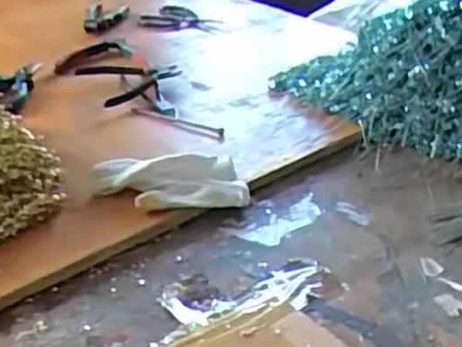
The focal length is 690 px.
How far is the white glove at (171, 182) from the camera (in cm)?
73.5
